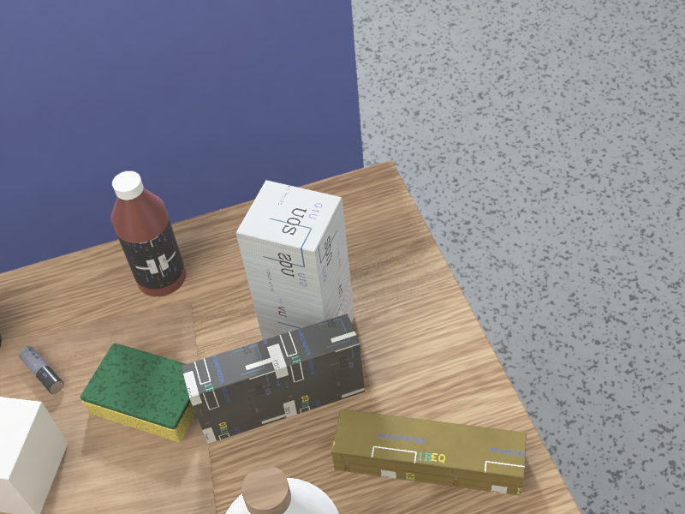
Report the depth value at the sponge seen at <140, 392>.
approximately 950 millimetres
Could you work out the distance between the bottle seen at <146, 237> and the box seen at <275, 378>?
approximately 228 millimetres
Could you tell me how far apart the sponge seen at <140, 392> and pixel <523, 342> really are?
approximately 1126 millimetres
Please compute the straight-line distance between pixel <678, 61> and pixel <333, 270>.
approximately 1853 millimetres
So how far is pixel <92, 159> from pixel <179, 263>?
approximately 280 millimetres
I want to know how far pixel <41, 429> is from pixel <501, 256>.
approximately 1345 millimetres
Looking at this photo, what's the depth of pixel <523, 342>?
approximately 1906 millimetres
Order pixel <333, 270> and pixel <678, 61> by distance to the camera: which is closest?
pixel <333, 270>
